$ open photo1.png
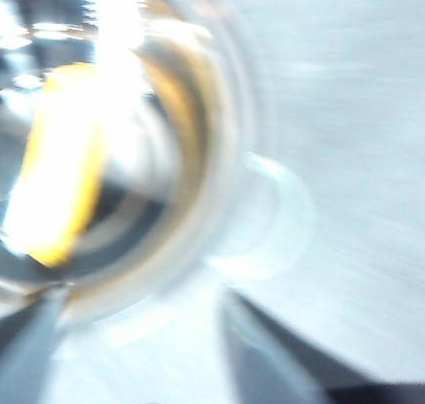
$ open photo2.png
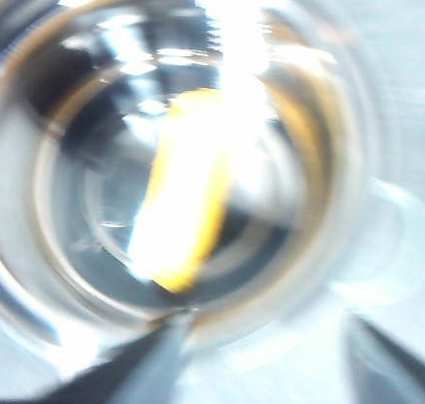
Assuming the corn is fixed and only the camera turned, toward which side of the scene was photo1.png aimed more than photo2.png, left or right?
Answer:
Right.
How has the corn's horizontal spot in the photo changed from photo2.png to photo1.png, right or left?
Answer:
Left.
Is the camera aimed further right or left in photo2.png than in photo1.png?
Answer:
Left.
